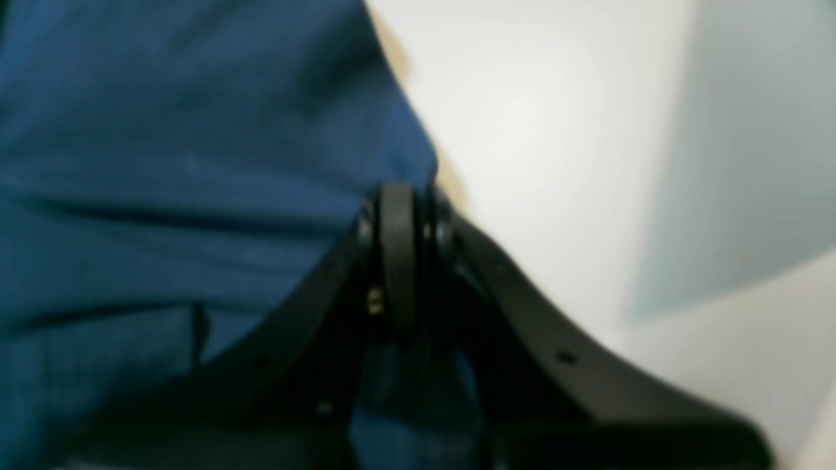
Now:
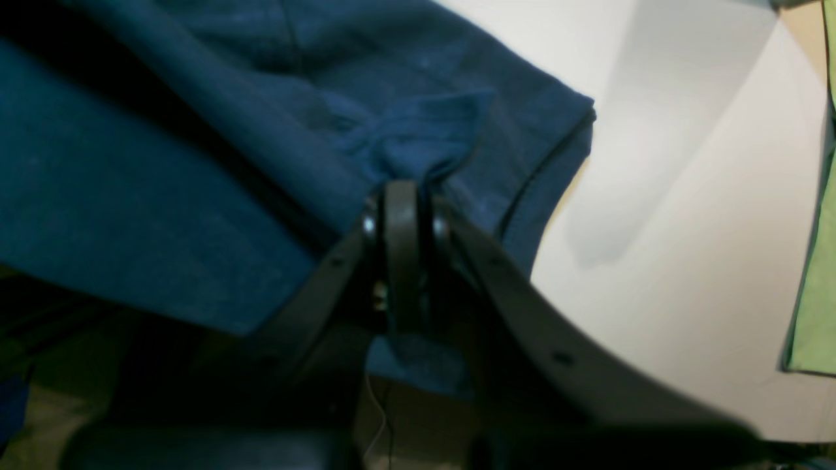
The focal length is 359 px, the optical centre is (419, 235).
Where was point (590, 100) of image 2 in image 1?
out of view
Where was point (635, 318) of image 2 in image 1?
out of view
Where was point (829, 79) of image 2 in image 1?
out of view
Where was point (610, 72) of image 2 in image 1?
out of view
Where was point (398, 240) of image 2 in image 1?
moved
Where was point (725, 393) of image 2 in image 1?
out of view
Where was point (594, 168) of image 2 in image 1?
out of view
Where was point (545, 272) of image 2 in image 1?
out of view
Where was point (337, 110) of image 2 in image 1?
out of view
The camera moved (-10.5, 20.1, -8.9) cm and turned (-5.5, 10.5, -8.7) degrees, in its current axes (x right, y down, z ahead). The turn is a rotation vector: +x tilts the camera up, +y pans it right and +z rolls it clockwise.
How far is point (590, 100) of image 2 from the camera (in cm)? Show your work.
In image 1: out of view, so can't triangulate
Depth by eye ≈ 22.6 cm
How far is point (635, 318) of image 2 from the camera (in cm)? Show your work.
In image 1: out of view, so can't triangulate
Depth by eye ≈ 25.9 cm
